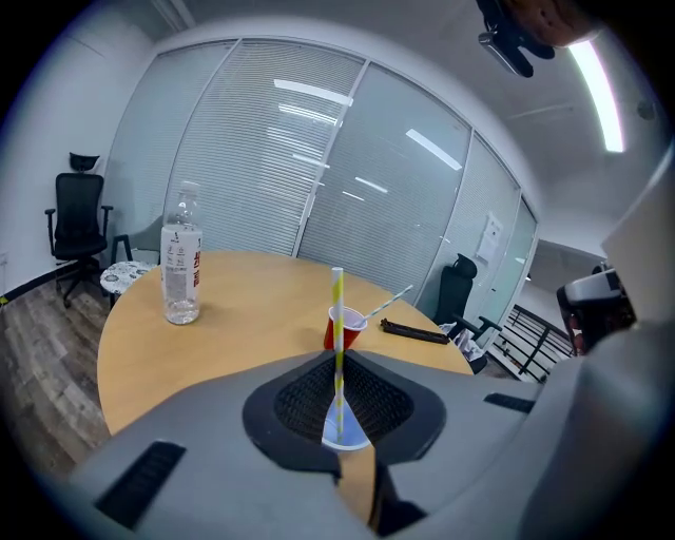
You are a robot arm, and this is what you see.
If I'm looking through this camera, how far away is pixel <436, 210>?
Answer: It's roughly 1109 mm from the lens.
What distance separates pixel <470, 286> from the camera?
Answer: Maybe 1245 mm.
Which has the larger distance to the camera, pixel <286, 312> or pixel <312, 234>?
Answer: Pixel <312, 234> is farther.
Can you measure pixel <383, 139> to pixel <470, 286>?
Answer: It comes to 1461 mm.
